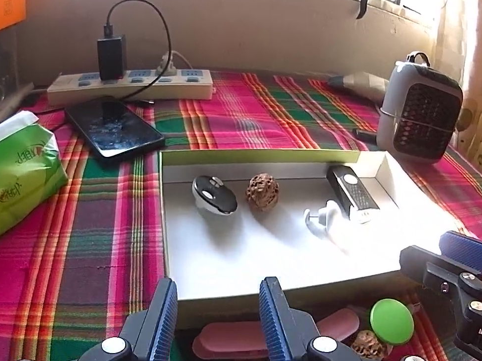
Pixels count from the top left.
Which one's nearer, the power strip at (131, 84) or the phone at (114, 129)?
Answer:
phone
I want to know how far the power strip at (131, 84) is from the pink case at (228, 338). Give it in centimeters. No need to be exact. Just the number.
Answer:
36
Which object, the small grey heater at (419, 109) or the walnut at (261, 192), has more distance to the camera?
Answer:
small grey heater
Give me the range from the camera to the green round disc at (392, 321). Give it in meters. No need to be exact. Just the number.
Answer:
0.15
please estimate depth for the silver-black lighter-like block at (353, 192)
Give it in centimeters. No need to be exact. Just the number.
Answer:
24
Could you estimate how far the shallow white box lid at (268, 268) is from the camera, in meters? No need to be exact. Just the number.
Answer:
0.20
